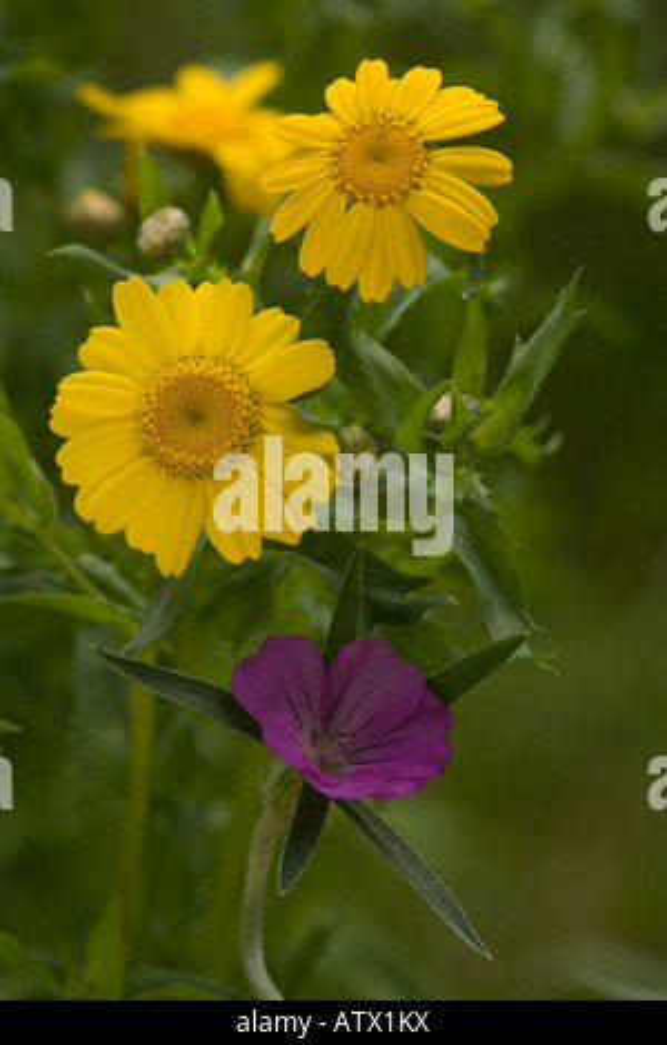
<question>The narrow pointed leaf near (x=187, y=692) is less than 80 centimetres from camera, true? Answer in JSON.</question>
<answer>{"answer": true}</answer>
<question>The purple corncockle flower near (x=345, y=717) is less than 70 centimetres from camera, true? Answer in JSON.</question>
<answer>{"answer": true}</answer>
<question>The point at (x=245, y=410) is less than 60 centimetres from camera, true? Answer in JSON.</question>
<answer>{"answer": true}</answer>
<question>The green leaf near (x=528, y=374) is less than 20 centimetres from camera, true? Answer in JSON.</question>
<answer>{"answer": false}</answer>
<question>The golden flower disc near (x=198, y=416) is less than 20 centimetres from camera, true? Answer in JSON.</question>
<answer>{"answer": false}</answer>
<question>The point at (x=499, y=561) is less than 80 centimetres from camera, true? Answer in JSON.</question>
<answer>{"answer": true}</answer>
